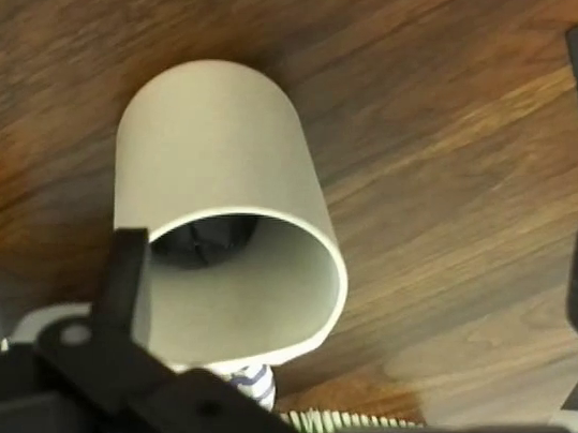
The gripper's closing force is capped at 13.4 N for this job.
Operator: Work out how far the spot at column 151, row 181 is from the camera's viewpoint. Answer in cm.
Robot: 26.7 cm
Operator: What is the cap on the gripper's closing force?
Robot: 13.4 N
Operator: Find the depth of the spot at column 432, row 373. Answer in cm.
Robot: 47.9 cm
Operator: what is distance of the white mug at column 212, row 140 to the camera
Answer in cm.
Robot: 27.1 cm
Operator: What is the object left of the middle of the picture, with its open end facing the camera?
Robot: A pale cup or mug
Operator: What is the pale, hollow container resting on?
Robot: A wood-grain surface
Operator: What depth would a depth sensor at the camera report for the spot at column 417, row 353? Answer in cm.
Robot: 46.5 cm
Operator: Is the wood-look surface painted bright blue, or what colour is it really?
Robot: Brown
